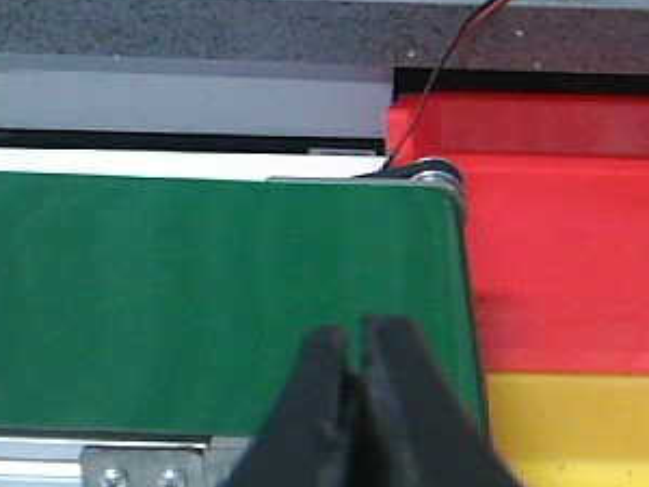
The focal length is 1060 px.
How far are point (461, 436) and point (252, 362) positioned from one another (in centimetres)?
23.8

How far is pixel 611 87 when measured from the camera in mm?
588

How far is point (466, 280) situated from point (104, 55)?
0.944 feet

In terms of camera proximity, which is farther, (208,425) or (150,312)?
(150,312)

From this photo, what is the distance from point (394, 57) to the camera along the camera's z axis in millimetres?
566

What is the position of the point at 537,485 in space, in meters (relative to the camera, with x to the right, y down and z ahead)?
(0.073, 0.082, 0.378)

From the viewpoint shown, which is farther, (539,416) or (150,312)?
(539,416)

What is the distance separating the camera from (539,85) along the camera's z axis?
1.934 feet

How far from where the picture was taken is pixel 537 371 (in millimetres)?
381

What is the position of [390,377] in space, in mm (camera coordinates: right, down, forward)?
(6, 12, 100)

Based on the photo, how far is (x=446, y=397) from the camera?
0.317 feet

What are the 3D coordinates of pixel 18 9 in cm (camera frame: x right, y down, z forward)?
(-16.2, -12.4, 56.0)

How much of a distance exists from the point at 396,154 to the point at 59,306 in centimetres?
23.2

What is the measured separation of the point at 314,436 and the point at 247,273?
0.277 m

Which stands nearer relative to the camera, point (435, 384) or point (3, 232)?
point (435, 384)

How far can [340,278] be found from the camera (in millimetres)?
365

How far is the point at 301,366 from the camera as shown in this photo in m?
0.103

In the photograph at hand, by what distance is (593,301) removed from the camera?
471 mm

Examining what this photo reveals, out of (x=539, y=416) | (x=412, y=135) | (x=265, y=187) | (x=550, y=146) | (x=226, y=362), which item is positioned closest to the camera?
(x=226, y=362)

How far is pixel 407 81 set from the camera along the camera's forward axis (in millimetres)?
585

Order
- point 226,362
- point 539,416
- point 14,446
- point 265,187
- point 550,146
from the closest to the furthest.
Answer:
point 14,446
point 226,362
point 539,416
point 265,187
point 550,146

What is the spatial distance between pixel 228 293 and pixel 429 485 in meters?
0.277

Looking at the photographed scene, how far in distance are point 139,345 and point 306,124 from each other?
296 mm
